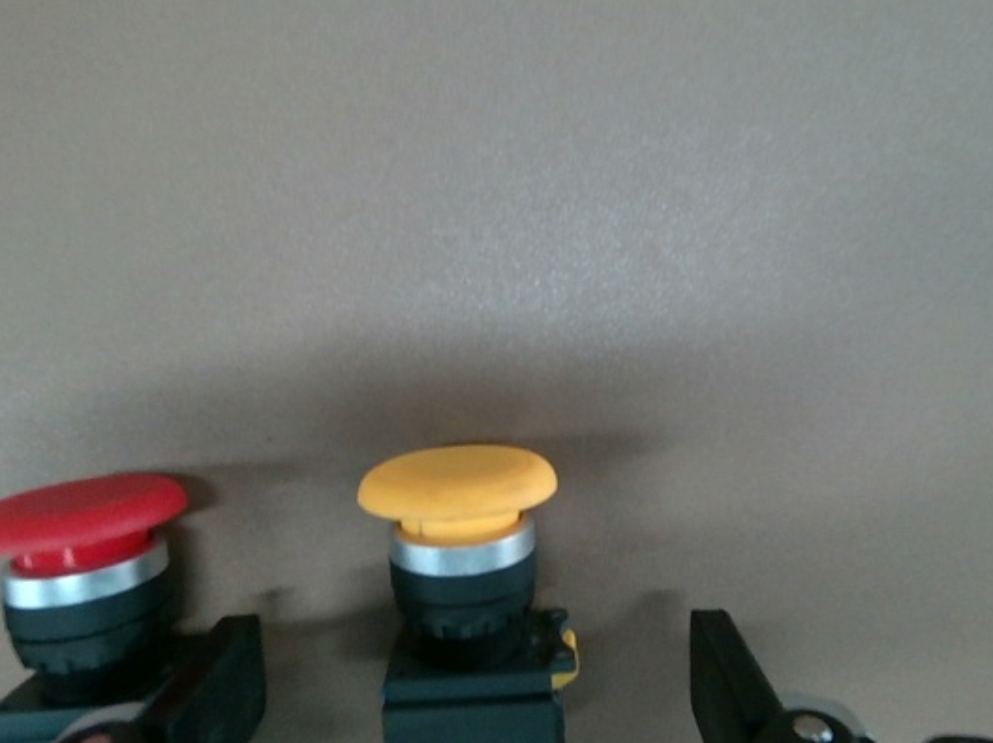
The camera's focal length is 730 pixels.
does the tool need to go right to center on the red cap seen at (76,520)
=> no
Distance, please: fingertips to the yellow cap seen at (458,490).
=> 1.6 inches
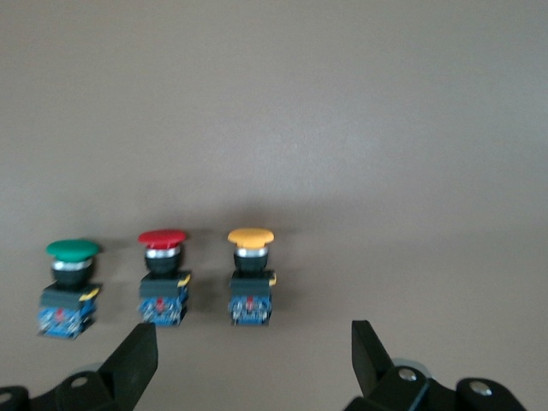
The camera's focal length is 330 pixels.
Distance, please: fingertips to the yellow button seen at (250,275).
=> 4.8 inches
